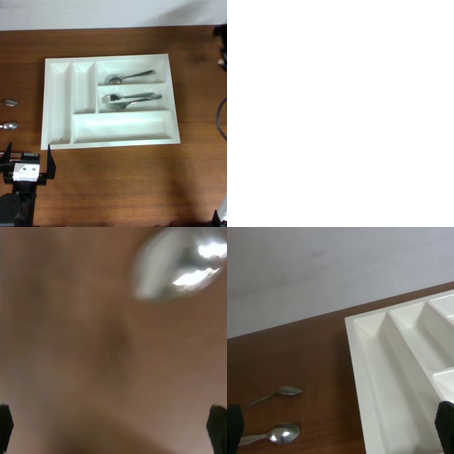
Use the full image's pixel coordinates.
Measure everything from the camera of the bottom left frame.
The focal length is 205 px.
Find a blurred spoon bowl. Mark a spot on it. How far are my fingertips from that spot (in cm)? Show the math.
Where the fingertips would meet: at (106, 415), depth ≈ 9.5 cm
Blurred spoon bowl: at (185, 262), depth ≈ 13.7 cm
Ahead = object depth − fingertip depth = 13.7 − 9.5 = 4.2 cm
Right of the fingertips ≈ 5.2 cm
Down from the fingertips ≈ -8.7 cm
Straight-line distance = √(ahead² + right² + down²) = √(4.2² + 5.2² + (-8.7)²) = 11.0 cm
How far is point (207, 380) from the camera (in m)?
0.162
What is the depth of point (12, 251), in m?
0.205
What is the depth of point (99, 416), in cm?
23.6
